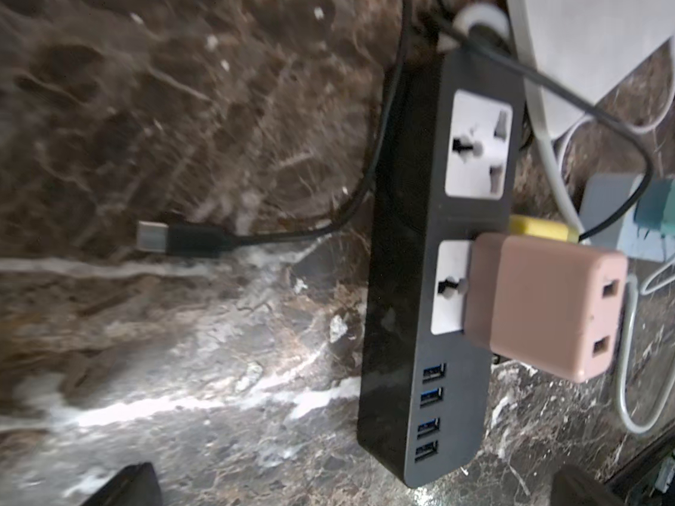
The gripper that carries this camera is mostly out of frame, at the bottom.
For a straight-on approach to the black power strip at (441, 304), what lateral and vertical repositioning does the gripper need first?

0.034 meters to the right, 0.005 meters up.

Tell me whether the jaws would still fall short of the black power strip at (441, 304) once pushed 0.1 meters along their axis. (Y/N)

N.

